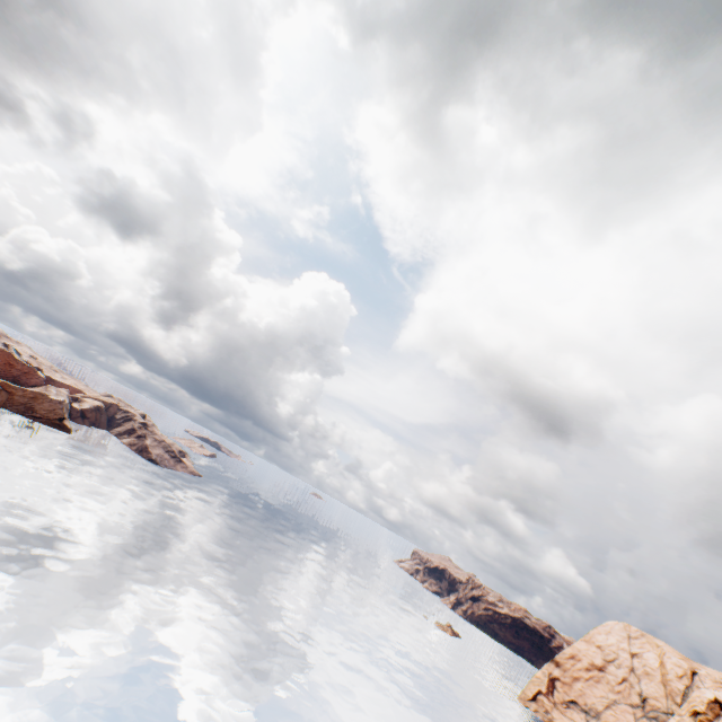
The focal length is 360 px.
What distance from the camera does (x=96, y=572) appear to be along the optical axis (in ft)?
153

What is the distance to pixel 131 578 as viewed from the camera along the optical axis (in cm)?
4969

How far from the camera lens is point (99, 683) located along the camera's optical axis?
31.6 m

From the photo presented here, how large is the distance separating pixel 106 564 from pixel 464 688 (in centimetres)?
7384

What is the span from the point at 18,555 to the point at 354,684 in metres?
48.0

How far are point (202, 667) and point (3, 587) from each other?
860 inches

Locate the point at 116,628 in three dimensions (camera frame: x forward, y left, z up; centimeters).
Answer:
(3894, 2634, -2890)

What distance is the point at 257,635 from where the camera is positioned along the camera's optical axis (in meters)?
52.6

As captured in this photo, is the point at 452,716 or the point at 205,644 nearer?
the point at 205,644

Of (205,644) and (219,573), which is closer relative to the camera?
(205,644)

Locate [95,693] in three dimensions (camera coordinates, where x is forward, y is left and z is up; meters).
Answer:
(30.42, 22.39, -28.00)

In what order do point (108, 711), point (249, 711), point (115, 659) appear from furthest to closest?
point (249, 711)
point (115, 659)
point (108, 711)

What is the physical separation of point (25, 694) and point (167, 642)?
15.7 metres

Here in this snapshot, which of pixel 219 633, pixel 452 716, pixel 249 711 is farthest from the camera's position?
pixel 452 716

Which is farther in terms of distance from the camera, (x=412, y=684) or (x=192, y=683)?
(x=412, y=684)

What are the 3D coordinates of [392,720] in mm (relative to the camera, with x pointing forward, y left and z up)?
(49906, -4289, -49672)

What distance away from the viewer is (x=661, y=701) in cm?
7831

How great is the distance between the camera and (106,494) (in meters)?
74.1

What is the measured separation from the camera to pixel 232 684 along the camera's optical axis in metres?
40.1

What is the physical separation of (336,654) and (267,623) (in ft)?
42.5

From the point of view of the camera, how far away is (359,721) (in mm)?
45781

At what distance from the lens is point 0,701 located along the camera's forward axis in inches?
1021

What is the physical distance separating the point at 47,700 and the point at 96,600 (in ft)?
50.1
